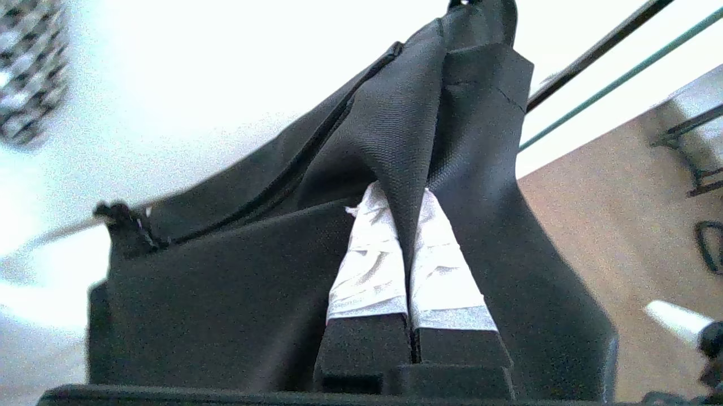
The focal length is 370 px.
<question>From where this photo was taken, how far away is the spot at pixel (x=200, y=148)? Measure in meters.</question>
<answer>around 0.373 m</answer>
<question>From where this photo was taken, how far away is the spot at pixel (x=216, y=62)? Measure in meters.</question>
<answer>around 0.413 m</answer>
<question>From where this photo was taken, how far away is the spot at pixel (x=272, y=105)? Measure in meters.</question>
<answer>around 0.427 m</answer>
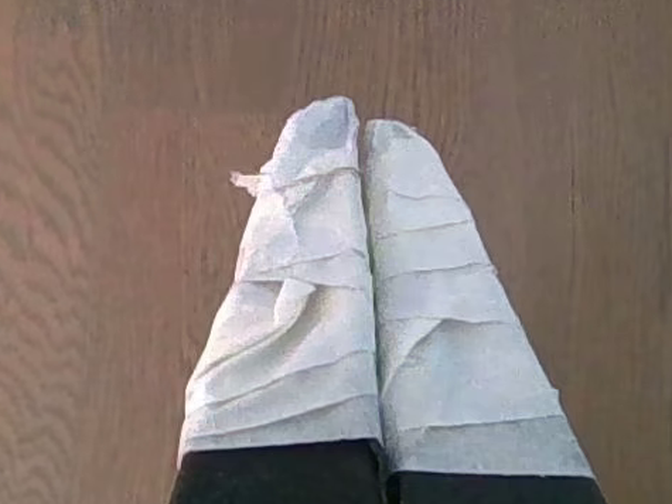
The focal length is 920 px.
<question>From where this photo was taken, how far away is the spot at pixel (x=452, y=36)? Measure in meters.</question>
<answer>around 0.630 m</answer>
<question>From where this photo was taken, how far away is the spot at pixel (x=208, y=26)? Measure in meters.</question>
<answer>around 0.626 m</answer>
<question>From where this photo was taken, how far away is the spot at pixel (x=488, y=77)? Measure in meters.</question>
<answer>around 0.629 m</answer>
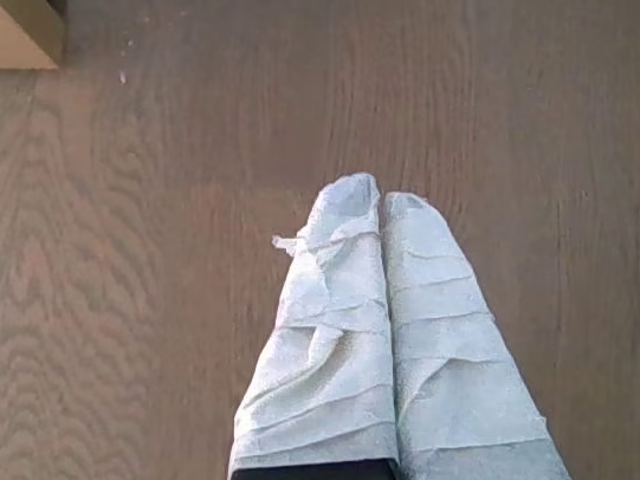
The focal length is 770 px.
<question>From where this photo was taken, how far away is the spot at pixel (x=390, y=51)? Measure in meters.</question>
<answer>around 0.646 m</answer>
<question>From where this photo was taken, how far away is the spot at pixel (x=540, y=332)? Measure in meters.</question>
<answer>around 0.604 m</answer>
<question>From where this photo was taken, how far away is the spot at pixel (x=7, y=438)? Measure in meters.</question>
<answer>around 0.595 m</answer>
